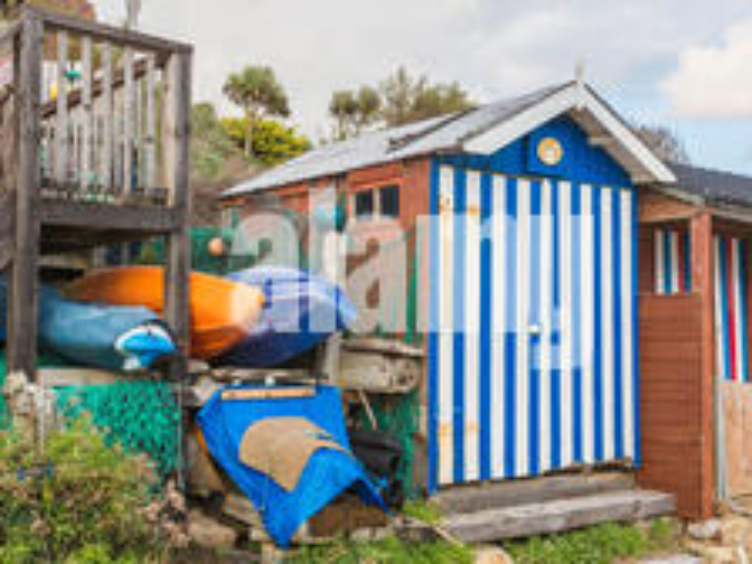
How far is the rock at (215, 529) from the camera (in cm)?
535.9
